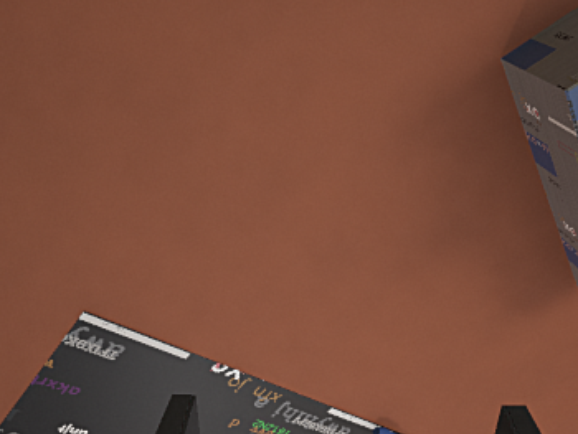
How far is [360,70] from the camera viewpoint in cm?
22.9

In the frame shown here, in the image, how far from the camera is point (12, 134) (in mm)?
211

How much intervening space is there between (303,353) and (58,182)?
0.547 ft

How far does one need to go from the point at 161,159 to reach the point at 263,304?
3.92 inches

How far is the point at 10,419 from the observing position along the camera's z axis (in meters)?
0.29

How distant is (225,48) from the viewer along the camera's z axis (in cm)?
21.2

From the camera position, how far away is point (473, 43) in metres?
0.23

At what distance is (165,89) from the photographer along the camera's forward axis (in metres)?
0.21

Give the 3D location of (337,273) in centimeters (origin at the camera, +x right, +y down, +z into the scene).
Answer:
(2.6, 3.1, 28.4)

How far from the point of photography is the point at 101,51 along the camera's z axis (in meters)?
0.20

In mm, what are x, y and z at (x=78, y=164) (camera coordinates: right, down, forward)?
(-88, -22, 223)

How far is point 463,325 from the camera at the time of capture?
0.33 meters

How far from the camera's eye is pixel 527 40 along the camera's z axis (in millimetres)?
238

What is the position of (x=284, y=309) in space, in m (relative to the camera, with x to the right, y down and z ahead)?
(-0.002, 0.052, 0.289)
